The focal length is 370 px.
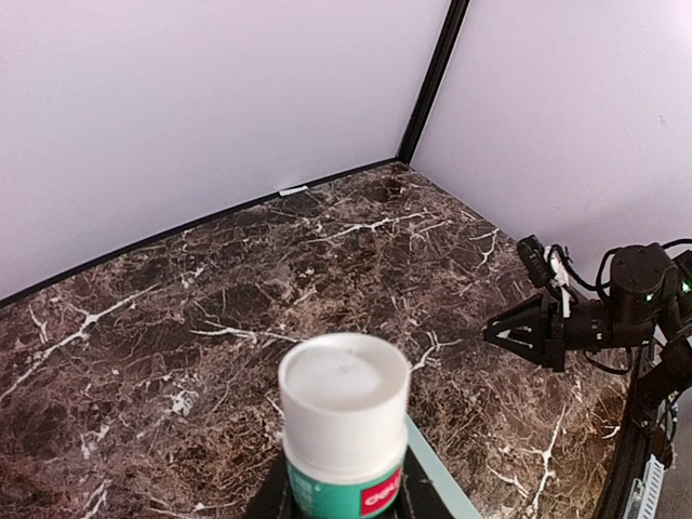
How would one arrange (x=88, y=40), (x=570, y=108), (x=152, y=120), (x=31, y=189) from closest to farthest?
(x=88, y=40) < (x=31, y=189) < (x=152, y=120) < (x=570, y=108)

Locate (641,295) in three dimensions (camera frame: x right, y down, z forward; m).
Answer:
(0.275, 0.031, 0.256)

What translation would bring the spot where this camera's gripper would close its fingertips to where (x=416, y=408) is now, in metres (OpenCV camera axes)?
(0.092, 0.120, 0.317)

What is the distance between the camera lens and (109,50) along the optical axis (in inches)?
12.58

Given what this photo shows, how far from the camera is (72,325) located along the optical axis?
1.208ft

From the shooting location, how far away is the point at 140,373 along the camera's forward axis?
0.356 metres

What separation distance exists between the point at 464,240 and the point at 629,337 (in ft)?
1.360

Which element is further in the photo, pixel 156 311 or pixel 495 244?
pixel 495 244

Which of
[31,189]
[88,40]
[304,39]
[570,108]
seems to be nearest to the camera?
[88,40]

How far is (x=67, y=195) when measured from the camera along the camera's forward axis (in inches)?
15.06

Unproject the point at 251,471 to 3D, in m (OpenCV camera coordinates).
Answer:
(-0.083, 0.204, 0.314)

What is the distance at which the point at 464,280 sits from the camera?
1.983 ft

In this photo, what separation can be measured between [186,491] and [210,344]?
0.571ft

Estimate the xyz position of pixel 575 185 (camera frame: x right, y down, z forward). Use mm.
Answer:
(505, -160, 664)

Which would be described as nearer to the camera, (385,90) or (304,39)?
(304,39)

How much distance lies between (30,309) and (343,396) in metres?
0.500

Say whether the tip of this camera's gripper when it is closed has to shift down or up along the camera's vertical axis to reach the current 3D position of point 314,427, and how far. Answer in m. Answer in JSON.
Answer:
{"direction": "up", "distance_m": 0.027}

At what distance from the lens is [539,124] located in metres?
0.678

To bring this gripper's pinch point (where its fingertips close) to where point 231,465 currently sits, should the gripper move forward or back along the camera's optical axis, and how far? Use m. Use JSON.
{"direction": "forward", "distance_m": 0.222}

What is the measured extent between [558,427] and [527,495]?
123 mm

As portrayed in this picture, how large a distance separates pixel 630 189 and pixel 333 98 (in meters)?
0.621

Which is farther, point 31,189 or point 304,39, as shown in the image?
point 304,39

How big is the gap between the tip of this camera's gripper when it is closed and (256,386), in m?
0.318

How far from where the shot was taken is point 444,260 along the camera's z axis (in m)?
0.633

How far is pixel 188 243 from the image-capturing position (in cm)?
51.7

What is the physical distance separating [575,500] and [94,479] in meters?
0.551

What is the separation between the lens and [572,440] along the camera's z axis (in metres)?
0.405
